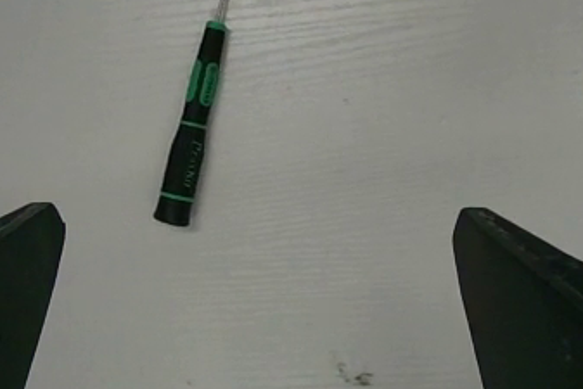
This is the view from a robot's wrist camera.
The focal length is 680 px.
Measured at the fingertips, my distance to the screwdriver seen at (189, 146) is 17.0 centimetres.
